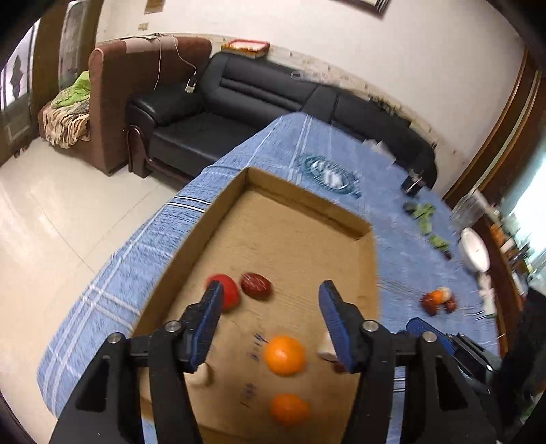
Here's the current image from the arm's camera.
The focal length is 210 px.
Input: Hey, how wide's the wrinkled red date at [255, 284]?
A. 3.2 centimetres B. 1.0 centimetres C. 5.6 centimetres D. 1.8 centimetres
Output: A. 3.2 centimetres
Input: Give me the direct distance from the red fruit at [232, 298] to the cardboard box at [264, 225].
A. 6.7 centimetres B. 11.4 centimetres
Output: B. 11.4 centimetres
Input: Tell me the distance from the viewpoint to the red fruit at [232, 298].
A. 17.3 centimetres B. 163.9 centimetres C. 36.6 centimetres D. 77.5 centimetres
Output: A. 17.3 centimetres
Input: What's farther from the viewpoint: the cardboard box at [264, 225] or the wrinkled red date at [255, 284]?
A. the cardboard box B. the wrinkled red date
Output: A. the cardboard box
